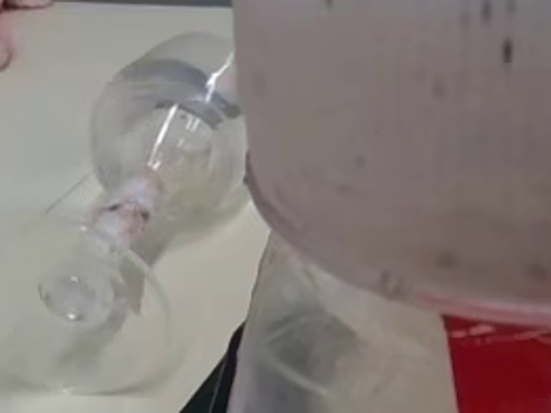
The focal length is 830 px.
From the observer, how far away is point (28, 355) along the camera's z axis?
29.6 centimetres

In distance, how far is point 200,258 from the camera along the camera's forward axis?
367 millimetres

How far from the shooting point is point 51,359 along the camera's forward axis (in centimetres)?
29.5

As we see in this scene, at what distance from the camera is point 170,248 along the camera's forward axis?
377mm

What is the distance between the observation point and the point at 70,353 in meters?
0.295

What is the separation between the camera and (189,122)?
363mm
